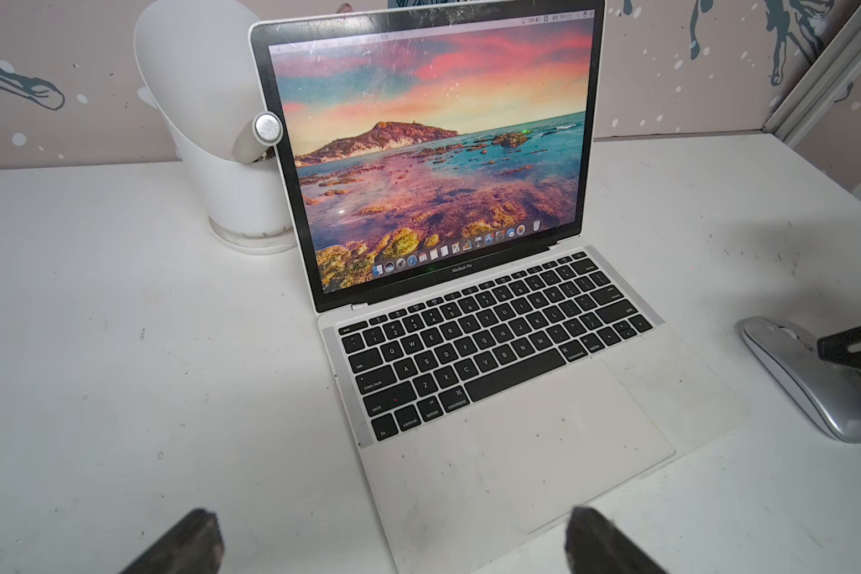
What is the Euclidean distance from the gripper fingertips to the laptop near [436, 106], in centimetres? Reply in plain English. Straight-line range from the fingertips to the laptop near [436, 106]: 28.6 cm.
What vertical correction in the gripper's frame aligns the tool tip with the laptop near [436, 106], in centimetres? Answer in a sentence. For the arm to point straight at the laptop near [436, 106], its up/down shift in the gripper's own frame is 9.1 cm up.
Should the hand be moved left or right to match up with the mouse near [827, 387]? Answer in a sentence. With respect to the fingers, the mouse near [827, 387] is located on the right.
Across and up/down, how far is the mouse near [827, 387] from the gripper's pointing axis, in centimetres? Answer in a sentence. To line the gripper up with the mouse near [827, 387] in its own frame, it should move 36.8 cm right and 10.8 cm down.
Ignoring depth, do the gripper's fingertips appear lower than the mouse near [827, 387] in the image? Yes.
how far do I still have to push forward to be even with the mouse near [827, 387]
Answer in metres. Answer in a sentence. Projected onto the approach axis, the distance from the fingertips to the mouse near [827, 387] comes to 0.193 m.
